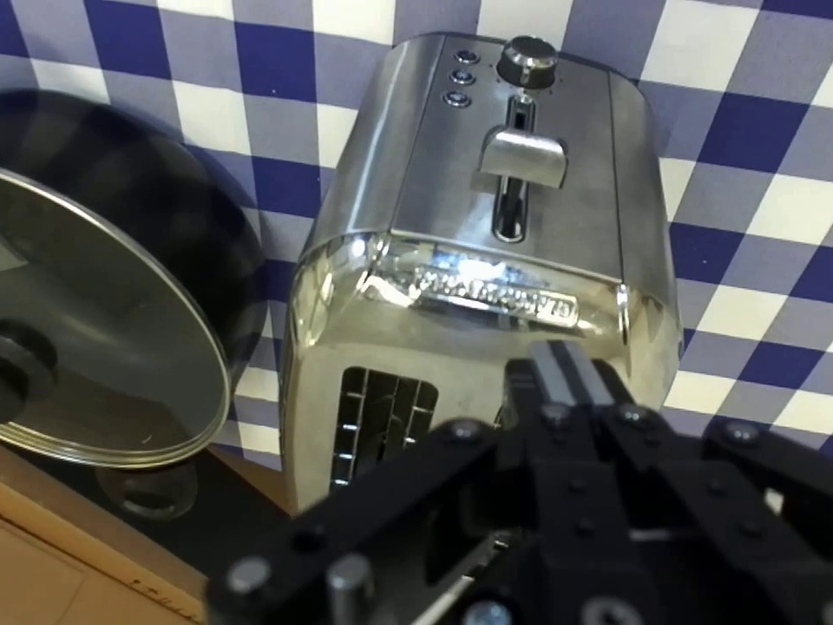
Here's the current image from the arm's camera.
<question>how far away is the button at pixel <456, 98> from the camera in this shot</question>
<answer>About 27.2 centimetres.</answer>
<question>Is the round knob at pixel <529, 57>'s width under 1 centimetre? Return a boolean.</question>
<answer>false</answer>
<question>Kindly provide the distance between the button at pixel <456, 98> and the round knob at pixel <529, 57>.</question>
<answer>Roughly 3.7 centimetres in a straight line.</answer>
